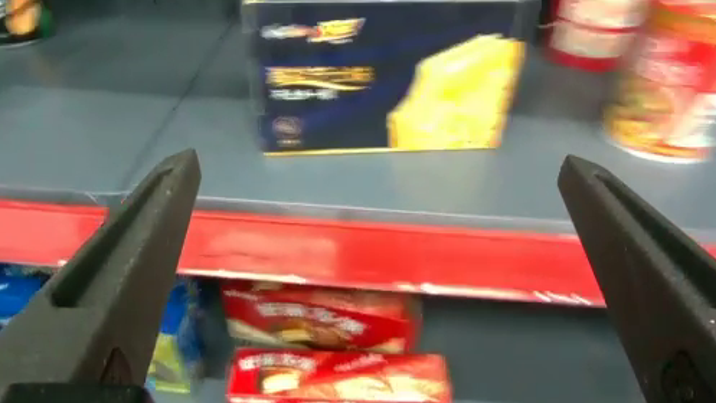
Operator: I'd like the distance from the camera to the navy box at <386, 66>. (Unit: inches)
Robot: ~11.2in.
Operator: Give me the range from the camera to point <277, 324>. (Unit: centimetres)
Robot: ~62.6cm.
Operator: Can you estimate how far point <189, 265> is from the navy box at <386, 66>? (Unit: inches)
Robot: ~6.7in.
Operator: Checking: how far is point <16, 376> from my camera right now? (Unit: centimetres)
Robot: ~6.3cm.
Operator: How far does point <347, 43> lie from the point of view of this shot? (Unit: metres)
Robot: ~0.271m.
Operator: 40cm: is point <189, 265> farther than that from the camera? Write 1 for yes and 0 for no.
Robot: 0
